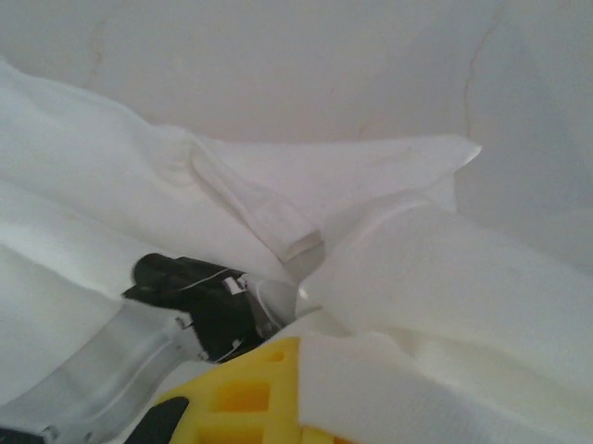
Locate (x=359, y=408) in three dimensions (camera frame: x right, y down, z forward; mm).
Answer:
(10, 31, 61)

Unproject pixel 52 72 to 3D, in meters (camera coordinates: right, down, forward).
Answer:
(-0.123, -0.075, 0.182)

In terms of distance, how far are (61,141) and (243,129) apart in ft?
0.308

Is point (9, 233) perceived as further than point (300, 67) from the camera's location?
No

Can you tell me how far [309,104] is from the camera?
0.239 meters

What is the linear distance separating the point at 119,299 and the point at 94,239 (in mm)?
28

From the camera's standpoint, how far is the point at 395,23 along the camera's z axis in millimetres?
285

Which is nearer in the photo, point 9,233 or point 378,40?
point 9,233

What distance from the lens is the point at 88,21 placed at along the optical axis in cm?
19.4

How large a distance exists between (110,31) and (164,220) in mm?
109

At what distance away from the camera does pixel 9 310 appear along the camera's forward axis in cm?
15.6

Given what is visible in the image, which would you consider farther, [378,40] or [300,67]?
[378,40]

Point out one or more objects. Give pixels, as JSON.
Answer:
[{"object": "t-shirt", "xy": [446, 277]}]

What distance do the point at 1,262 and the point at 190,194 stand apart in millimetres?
88

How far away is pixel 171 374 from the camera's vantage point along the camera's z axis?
0.176m

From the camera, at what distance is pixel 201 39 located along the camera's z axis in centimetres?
21.8

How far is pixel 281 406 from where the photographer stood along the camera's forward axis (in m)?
0.061

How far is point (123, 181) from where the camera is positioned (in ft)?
0.607
